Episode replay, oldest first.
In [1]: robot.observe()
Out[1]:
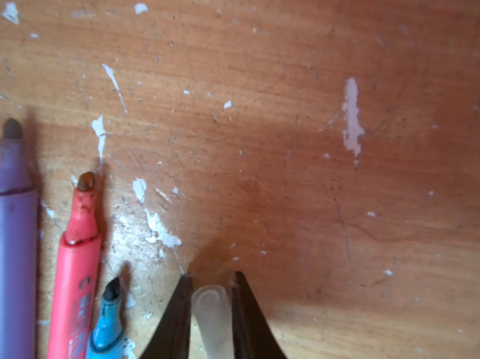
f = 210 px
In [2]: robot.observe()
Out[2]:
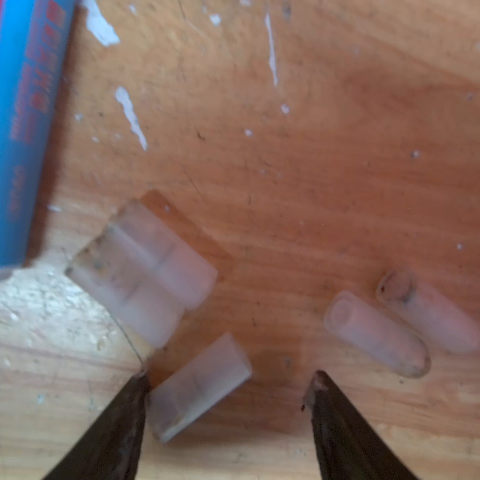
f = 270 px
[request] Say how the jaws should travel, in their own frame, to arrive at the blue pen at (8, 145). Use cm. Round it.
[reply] left 6 centimetres; up 7 centimetres; forward 1 centimetre
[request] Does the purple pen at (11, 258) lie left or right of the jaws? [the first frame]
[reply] left
